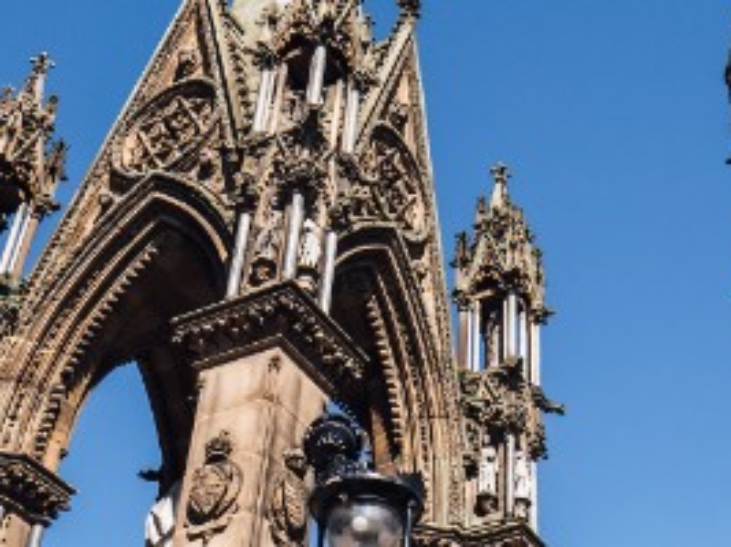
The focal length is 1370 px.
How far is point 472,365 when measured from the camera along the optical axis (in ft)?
51.1

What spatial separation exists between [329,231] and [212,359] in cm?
167

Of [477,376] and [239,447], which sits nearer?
[239,447]

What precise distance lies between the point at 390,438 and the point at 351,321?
1306 mm

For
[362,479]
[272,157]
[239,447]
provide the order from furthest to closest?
[272,157] > [239,447] > [362,479]

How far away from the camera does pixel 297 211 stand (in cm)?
1197

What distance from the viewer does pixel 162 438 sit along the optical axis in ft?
51.5

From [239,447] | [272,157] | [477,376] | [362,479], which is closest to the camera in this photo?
[362,479]

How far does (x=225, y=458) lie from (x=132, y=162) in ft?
19.5

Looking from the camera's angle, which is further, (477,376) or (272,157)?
(477,376)

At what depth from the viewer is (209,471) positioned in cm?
1044

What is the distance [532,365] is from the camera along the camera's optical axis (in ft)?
52.0

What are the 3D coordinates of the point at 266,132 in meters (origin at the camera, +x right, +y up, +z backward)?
(-0.91, 1.32, -13.01)

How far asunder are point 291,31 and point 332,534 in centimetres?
871

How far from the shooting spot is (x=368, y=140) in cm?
1522

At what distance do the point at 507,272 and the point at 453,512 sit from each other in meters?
3.47

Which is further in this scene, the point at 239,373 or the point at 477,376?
the point at 477,376

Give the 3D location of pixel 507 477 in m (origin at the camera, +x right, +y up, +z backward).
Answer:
(1.50, -2.16, -14.38)

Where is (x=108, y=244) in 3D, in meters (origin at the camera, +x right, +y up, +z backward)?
(-2.63, 0.30, -14.50)

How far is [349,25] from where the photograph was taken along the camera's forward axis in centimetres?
1439

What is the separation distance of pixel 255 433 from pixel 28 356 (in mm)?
4421

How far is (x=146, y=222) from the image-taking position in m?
14.5

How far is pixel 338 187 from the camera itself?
42.0 feet
